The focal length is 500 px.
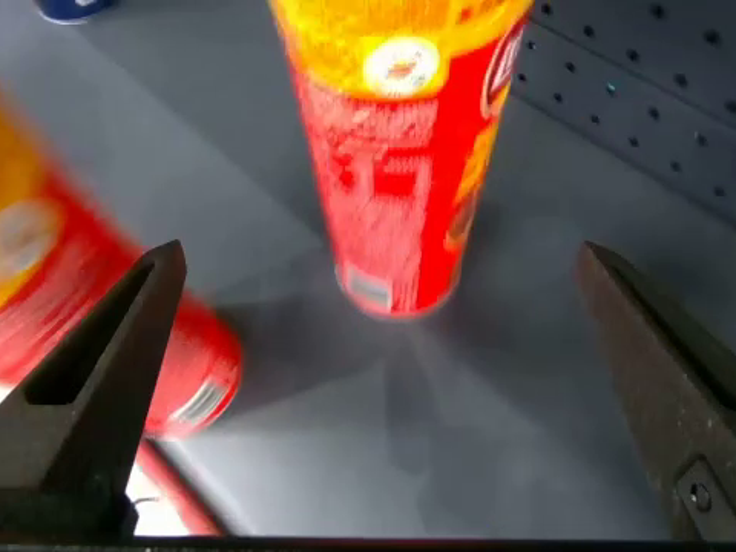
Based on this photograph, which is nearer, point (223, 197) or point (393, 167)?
point (393, 167)

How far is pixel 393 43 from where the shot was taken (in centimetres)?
9.9

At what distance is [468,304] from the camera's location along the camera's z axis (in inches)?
10.56

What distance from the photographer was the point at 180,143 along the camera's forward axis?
0.32m

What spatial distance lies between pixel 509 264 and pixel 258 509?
6.94 inches

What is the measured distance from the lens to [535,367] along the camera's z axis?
0.25m

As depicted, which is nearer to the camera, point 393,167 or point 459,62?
point 459,62

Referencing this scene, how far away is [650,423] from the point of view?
95 millimetres

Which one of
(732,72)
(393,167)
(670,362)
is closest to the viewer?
(670,362)

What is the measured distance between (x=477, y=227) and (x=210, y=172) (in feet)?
0.54

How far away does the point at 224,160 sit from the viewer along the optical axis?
0.32 m

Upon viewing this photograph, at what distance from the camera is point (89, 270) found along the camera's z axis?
12.0 centimetres

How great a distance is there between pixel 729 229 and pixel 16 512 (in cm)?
33.0

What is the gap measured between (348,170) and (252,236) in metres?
0.16

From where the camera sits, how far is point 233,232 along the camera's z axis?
0.29 m

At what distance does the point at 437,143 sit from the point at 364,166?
0.02 m

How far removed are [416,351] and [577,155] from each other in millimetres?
154

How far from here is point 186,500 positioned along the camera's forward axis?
0.766ft

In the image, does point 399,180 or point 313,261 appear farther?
point 313,261

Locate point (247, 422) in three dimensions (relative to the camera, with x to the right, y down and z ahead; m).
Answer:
(-0.059, 0.072, 0.246)

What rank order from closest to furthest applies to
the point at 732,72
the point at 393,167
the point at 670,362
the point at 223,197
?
the point at 670,362, the point at 393,167, the point at 732,72, the point at 223,197

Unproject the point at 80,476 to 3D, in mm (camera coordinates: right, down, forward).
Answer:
(-42, 29, 71)

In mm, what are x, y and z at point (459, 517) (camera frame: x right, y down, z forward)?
(40, 107, 227)
